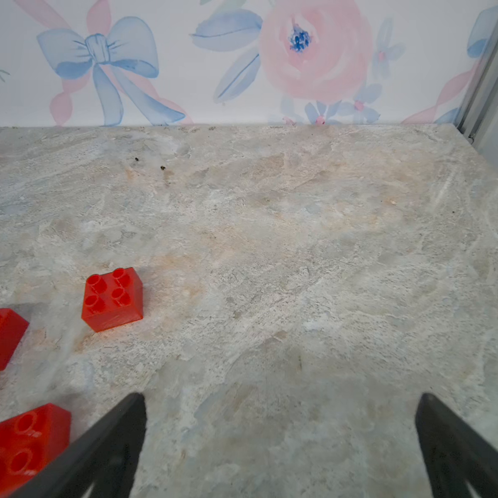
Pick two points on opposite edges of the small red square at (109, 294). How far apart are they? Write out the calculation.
Physical span ≈ 3.5 cm
Edges: (104, 274), (118, 325)
Apparent span = √((118 - 104)² + (325 - 274)²) = 53 px
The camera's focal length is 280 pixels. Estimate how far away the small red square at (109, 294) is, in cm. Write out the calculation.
Distance = focal length × physical span / apparent span = 280 × 3.5 / 53 = 18.5 cm
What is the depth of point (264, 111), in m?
0.409
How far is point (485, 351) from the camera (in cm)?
19.1
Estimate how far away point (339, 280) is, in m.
0.227
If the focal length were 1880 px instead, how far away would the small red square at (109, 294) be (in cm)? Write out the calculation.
Distance = focal length × physical span / apparent span = 1880 × 3.5 / 53 = 124.2 cm
